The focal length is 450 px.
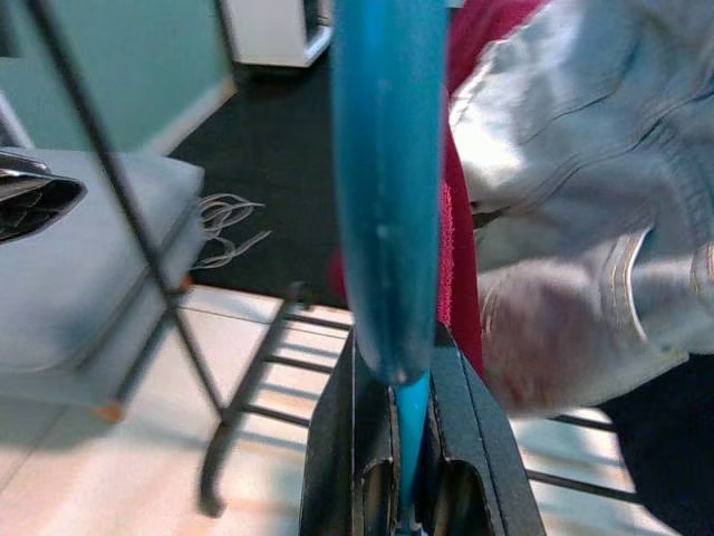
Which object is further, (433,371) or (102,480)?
(102,480)

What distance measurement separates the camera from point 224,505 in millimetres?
764

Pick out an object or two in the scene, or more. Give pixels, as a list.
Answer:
- blue hanger (386, 190)

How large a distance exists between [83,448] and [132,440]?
0.090 m

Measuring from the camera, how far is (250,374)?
86.9 centimetres

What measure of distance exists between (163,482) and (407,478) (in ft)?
2.889

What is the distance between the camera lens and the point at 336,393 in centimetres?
7.4

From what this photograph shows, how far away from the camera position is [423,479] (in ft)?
0.234

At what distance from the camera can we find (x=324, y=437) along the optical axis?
2.73 inches

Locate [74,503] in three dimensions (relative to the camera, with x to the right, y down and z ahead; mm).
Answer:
(-494, 424, 780)

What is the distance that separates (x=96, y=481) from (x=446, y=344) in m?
0.944

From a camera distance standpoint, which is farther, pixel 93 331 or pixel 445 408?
pixel 93 331

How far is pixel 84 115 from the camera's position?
44.5 cm

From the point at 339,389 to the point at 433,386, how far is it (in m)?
0.016

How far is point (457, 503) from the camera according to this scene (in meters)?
0.068

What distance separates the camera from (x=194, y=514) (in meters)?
0.758

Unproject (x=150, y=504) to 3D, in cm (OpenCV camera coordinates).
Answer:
(-35.8, 42.2, 77.1)

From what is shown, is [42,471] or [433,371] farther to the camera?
[42,471]
